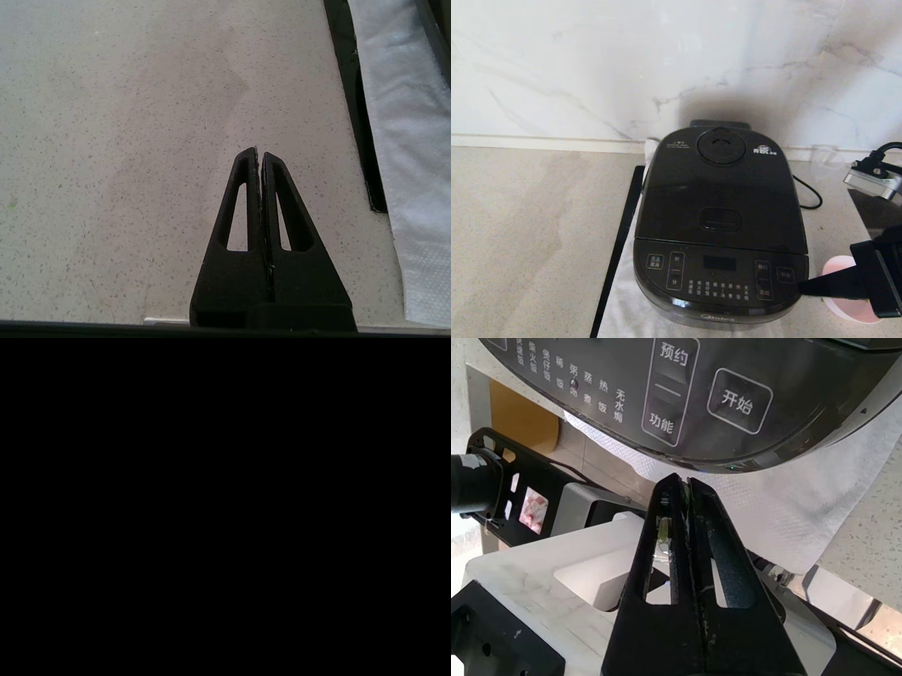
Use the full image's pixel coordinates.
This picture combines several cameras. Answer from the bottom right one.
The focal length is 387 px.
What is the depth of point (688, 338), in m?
0.138
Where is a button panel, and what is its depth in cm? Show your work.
Location: (718, 380)
Edges: (710, 390), (766, 413)
Size in pixels = √((766 − 710)² + (413 − 390)²) = 61 px
Real size ≈ 2.2 cm
Depth = focal length × real size / size in pixels = 387 × 2.2 / 61 = 14.0 cm
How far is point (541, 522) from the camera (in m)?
0.569
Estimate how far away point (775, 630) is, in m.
0.080
